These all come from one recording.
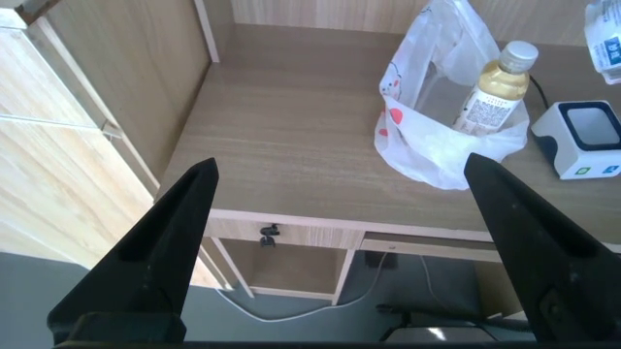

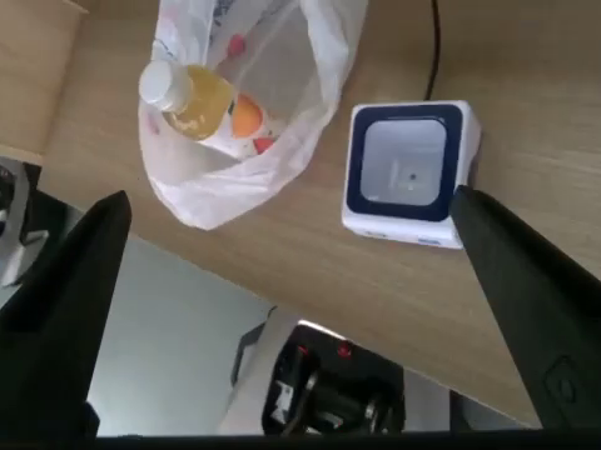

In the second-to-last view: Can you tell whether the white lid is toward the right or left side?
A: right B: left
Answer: A
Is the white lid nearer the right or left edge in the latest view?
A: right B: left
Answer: B
